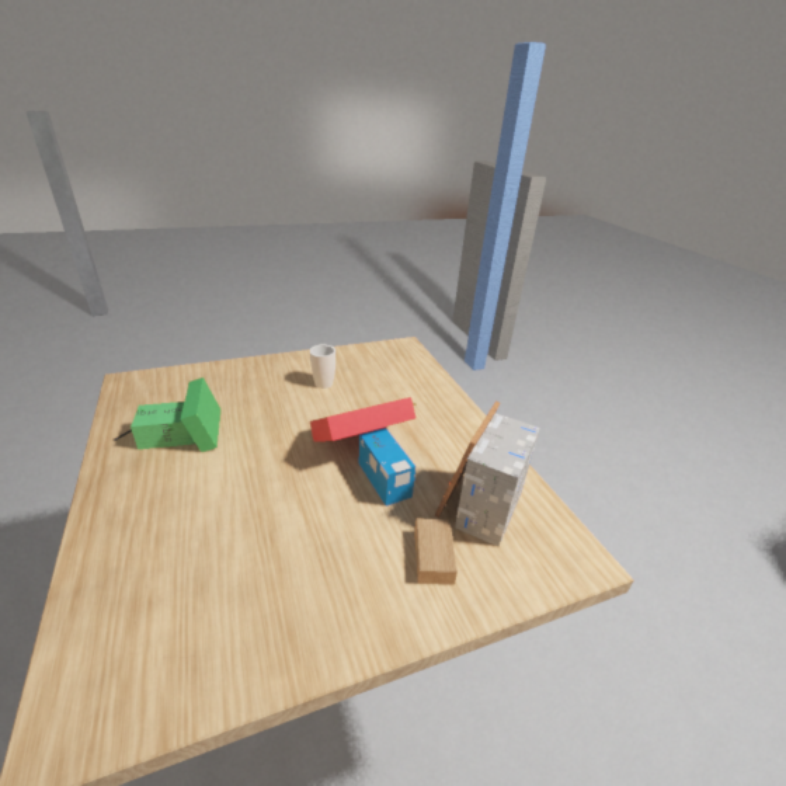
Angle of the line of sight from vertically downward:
57°
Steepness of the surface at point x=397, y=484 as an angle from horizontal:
90°
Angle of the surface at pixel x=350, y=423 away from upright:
38°
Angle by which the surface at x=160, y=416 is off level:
1°
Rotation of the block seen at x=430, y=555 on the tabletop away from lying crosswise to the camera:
89°
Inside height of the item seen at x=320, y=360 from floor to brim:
69 millimeters
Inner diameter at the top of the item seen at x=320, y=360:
43 millimeters
